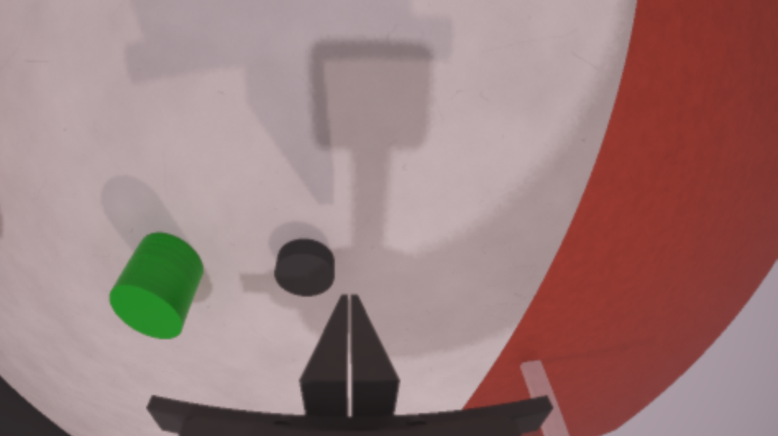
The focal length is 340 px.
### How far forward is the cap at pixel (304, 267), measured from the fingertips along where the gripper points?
2.3 centimeters.

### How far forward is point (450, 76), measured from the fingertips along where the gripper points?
2.1 centimeters.

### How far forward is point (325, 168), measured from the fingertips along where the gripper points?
2.6 centimeters.

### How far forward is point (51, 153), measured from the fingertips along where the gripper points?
2.0 centimeters.

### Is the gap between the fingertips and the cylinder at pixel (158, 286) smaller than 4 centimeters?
No.

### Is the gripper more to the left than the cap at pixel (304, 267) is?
No.

